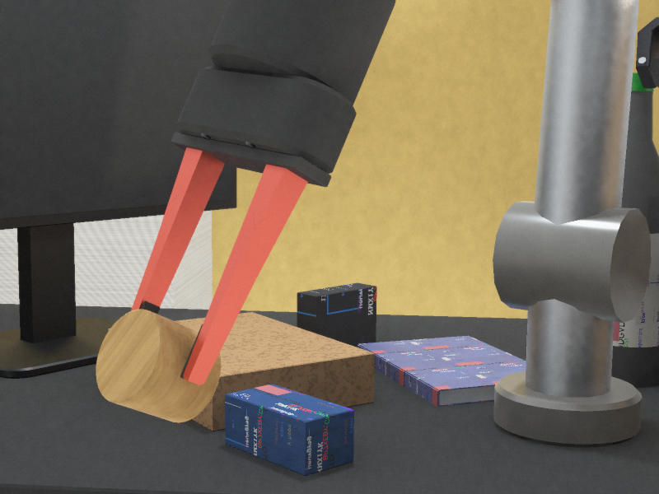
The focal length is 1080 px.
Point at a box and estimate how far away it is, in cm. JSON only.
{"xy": [289, 428], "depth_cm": 79.6}
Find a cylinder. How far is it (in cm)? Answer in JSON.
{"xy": [152, 367], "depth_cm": 47.7}
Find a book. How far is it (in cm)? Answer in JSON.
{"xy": [445, 367], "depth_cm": 105.0}
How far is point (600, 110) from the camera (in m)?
0.856
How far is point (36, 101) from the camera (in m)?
1.121
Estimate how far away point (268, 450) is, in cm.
81.6
